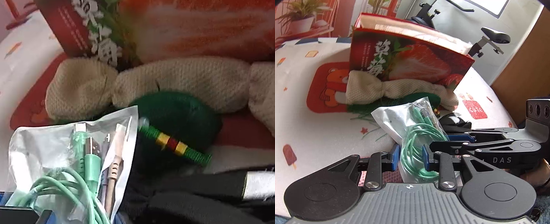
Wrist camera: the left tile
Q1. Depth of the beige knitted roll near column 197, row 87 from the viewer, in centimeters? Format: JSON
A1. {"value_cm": 24.1}

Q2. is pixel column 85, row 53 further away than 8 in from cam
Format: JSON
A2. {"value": true}

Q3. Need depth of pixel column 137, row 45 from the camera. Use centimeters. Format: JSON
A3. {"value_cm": 28.0}

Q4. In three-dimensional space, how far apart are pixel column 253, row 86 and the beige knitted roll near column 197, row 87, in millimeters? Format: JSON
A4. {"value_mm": 48}

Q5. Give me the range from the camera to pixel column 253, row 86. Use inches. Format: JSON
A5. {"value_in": 8.6}

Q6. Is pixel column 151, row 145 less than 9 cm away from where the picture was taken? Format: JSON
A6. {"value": false}

